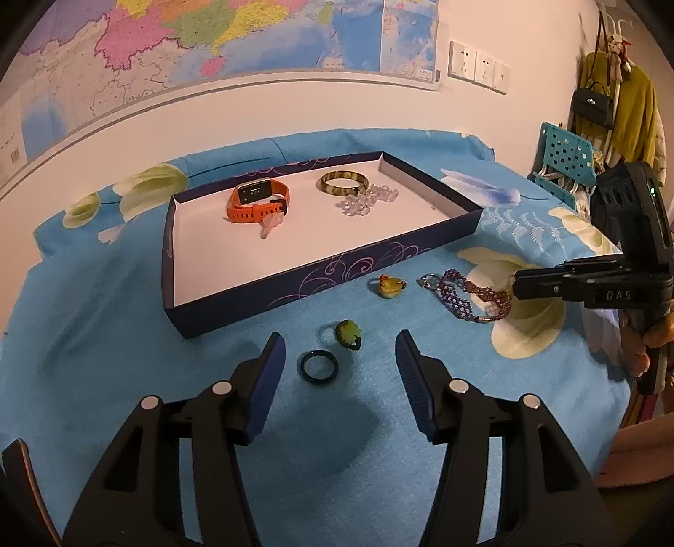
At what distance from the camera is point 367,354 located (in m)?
0.154

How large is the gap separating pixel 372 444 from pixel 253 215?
0.729 ft

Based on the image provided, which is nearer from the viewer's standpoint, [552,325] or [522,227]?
[552,325]

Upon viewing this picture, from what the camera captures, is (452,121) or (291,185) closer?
(291,185)

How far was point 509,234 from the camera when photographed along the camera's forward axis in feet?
0.871

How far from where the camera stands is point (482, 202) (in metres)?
0.323

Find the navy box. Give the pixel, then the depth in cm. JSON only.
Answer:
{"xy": [319, 274], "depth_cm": 17.7}

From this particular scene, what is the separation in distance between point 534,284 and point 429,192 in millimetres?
183

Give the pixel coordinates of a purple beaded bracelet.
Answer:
(467, 295)

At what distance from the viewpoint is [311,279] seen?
17.6 centimetres

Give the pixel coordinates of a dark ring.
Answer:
[316,367]

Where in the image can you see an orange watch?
(258, 200)

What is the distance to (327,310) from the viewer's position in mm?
178

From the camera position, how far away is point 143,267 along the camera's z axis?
19.7 centimetres

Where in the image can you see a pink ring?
[271,223]

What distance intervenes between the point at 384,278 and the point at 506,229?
202mm

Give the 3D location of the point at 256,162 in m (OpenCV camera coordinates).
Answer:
(-0.124, -0.163, 0.350)

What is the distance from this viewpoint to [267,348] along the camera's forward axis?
0.101 m

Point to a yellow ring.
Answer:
(389, 286)

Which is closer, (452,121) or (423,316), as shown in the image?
(423,316)

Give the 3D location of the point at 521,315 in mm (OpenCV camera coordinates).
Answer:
(154, 37, 177)

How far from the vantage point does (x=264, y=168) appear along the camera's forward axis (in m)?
0.359

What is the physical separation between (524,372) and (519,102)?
81.2cm
